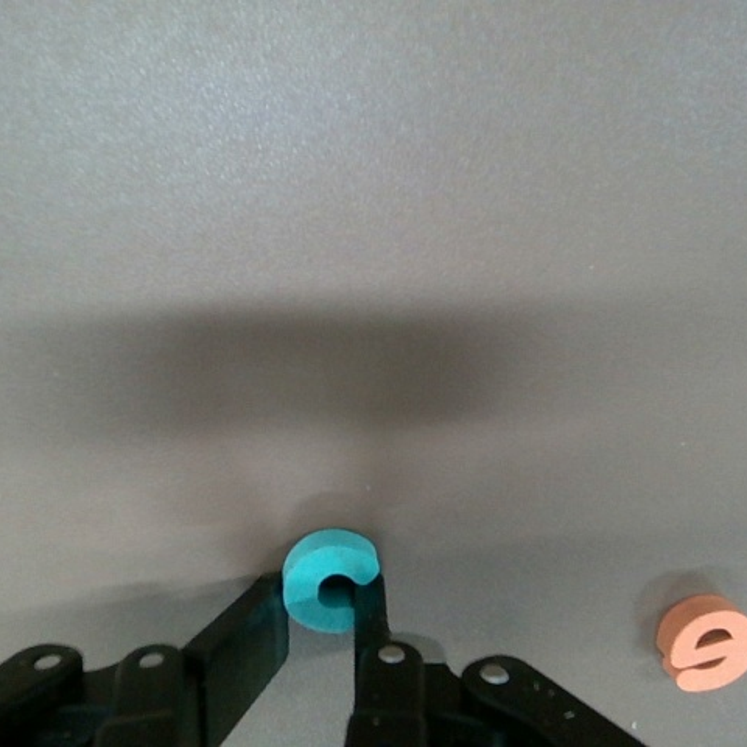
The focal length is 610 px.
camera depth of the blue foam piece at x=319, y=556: 14.2 cm
